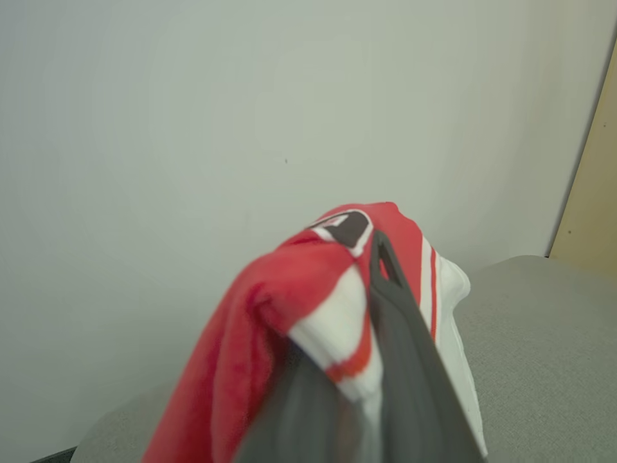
### Which has more distance from the camera: the surface at (11,202) or the surface at (120,251)?
the surface at (120,251)

### how far away is the surface at (152,72) from the camera in this shot
Use mm.
roughly 347 mm

### How far does the camera sit from the surface at (19,233)? Use mm.
roughly 360 mm

### Please report the distance between the lens and the surface at (92,74). Use mm.
roughly 329 mm

### Where along the depth axis is the surface at (75,80), counting from the camera? Use mm.
roughly 327 mm

### Between the surface at (152,72) and the surface at (120,251), what's the distance? Use mm.
roughly 209 mm

### How far away from the viewer does the surface at (110,104) sit? Use mm.
roughly 345 mm

